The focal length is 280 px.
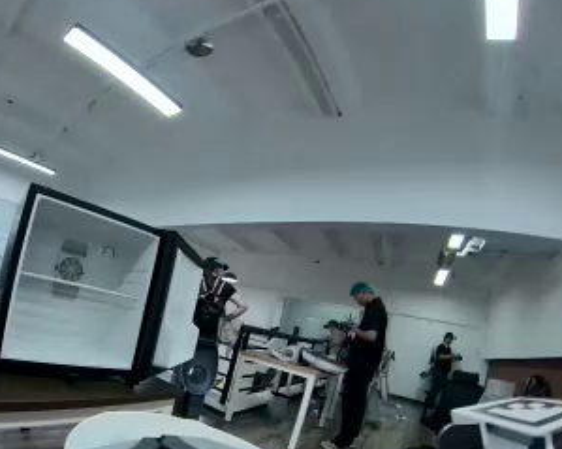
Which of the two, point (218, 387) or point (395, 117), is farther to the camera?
point (395, 117)

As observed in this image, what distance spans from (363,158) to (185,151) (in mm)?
2395

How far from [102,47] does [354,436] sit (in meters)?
4.094

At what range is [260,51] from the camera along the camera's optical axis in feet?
9.164

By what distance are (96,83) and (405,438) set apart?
19.515 ft

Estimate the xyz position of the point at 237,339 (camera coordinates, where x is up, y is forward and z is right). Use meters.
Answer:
(-1.177, 2.797, -0.397)

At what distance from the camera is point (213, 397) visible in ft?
8.529

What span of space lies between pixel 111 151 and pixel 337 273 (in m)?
4.520

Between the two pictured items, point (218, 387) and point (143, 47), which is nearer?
point (143, 47)

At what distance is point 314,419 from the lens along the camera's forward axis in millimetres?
3093

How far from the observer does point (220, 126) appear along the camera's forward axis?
3.976m

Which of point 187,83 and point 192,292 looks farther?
point 187,83

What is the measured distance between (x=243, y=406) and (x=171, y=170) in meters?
3.342

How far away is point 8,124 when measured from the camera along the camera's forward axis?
3.198 m

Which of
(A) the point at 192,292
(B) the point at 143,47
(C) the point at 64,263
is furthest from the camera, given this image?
(B) the point at 143,47

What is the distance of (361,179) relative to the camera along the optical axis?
3038mm

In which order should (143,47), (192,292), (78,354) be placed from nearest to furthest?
(78,354)
(192,292)
(143,47)

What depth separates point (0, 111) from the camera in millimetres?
2945

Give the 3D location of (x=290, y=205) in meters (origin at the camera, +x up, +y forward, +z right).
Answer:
(0.200, 3.213, 0.102)

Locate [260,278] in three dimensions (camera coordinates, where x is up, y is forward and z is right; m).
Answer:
(-1.023, 5.472, -0.364)

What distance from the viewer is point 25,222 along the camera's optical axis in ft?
1.600

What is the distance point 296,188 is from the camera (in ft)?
10.689

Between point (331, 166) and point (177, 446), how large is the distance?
3.262m
